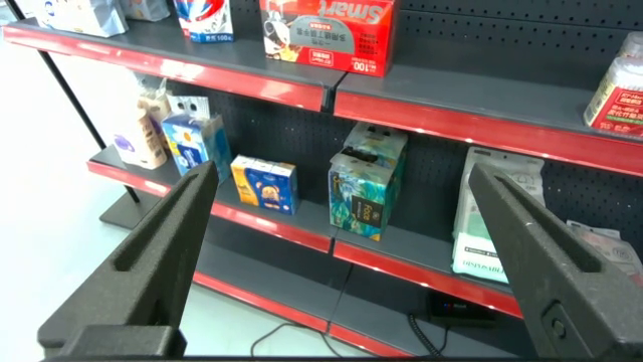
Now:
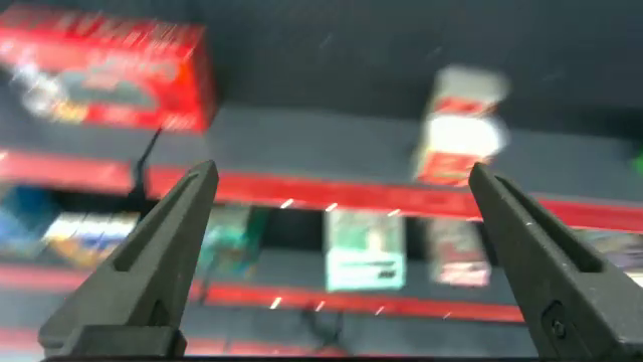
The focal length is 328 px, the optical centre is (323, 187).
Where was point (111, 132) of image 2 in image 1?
[312, 69]
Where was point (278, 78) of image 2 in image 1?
[445, 53]
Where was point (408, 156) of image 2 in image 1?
[581, 112]
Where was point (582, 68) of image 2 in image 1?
out of view
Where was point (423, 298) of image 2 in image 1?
hidden
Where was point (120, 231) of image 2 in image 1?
[281, 172]
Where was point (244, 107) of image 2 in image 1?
[416, 67]
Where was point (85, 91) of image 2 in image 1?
[307, 33]
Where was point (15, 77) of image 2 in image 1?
[266, 22]
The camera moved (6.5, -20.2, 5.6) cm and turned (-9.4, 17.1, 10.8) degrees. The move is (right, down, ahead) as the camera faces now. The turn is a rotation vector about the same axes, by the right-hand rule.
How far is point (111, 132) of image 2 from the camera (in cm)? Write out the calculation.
Match in image 1: (312, 69)
Lens distortion: small
With the camera's turn undone = (312, 69) rotated by (9.4, -17.1, -10.8) degrees = (173, 8)
Parallax in y = 8 - 132 = -124 px
Pixels from centre = 8 - 187 = -179 px
Depth = (focal length * move down - pixels from centre * move ahead) / parallax = (328 * (-20.2) - (-179) * 5.6) / (-124) = (-6625.6 - (-1002.4)) / (-124) = -5623.2 / (-124) = 45.3 cm
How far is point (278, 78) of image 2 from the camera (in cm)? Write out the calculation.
Match in image 1: (445, 53)
Lens distortion: small
With the camera's turn undone = (445, 53) rotated by (9.4, -17.1, -10.8) degrees = (315, -18)
Parallax in y = -18 - 78 = -96 px
Pixels from centre = -18 - 187 = -205 px
Depth = (focal length * move down - pixels from centre * move ahead) / parallax = (328 * (-20.2) - (-205) * 5.6) / (-96) = (-6625.6 - (-1148)) / (-96) = -5477.6 / (-96) = 57.1 cm
